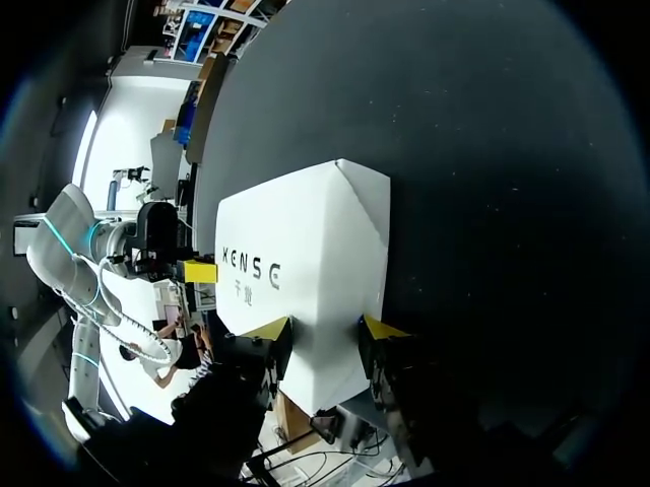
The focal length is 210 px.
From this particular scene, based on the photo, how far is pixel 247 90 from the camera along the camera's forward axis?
317 millimetres

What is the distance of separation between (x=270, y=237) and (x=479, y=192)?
11.9cm

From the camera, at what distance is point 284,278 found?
0.388 ft

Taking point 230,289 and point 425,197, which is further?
point 230,289

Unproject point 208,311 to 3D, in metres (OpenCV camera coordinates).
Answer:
(-0.902, 0.516, 1.388)

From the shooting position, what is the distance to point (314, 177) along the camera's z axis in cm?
10.3

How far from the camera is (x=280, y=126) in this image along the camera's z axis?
8.07 inches

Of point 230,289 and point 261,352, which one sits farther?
point 230,289

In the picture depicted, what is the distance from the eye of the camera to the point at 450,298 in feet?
0.287

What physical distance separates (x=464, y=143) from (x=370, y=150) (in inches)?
2.33

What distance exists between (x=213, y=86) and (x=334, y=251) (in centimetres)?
229.5

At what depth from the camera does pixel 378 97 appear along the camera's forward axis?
0.114 meters

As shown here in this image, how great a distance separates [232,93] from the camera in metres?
0.417

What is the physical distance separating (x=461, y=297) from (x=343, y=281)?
0.191 feet

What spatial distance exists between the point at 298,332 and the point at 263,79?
36.2cm

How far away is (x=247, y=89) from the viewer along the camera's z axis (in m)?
0.320

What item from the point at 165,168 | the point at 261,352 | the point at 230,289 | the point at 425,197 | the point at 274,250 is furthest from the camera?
the point at 165,168

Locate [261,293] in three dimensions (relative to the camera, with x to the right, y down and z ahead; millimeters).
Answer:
(-46, 34, 141)

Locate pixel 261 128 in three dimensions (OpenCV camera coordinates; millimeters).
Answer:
(-87, -153, 244)

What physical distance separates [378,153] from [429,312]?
0.308ft

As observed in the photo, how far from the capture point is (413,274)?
0.103m

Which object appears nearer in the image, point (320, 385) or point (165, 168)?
point (320, 385)

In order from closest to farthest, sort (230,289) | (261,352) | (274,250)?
1. (261,352)
2. (274,250)
3. (230,289)
